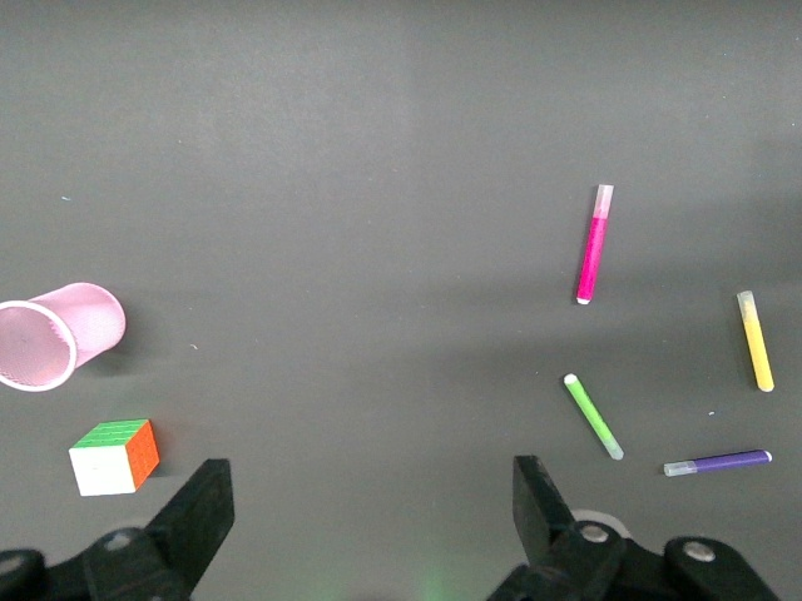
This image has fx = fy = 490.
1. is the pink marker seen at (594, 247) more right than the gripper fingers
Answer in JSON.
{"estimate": true}
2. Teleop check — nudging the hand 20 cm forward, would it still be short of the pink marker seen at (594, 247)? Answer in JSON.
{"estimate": true}
